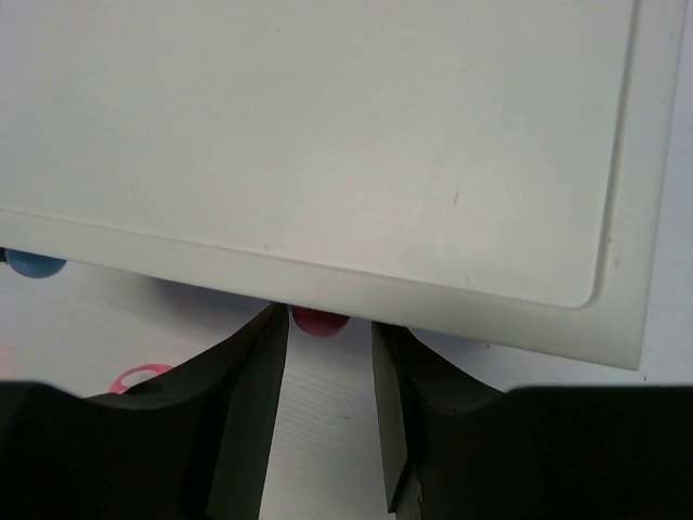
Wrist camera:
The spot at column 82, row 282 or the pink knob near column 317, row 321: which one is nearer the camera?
Of the spot at column 82, row 282 and the pink knob near column 317, row 321, the shallower in depth is the pink knob near column 317, row 321.
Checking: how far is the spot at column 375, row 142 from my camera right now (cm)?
From the lens, the spot at column 375, row 142 is about 9.9 centimeters away.
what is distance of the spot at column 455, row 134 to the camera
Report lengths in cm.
In this image, the depth of the spot at column 455, row 134 is roughly 9.7 centimeters.
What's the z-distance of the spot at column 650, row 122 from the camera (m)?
The z-distance from the camera to the spot at column 650, row 122 is 0.089 meters.
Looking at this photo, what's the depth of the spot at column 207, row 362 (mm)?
In camera coordinates, the spot at column 207, row 362 has a depth of 92 millimeters.
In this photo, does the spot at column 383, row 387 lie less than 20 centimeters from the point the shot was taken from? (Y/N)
Y
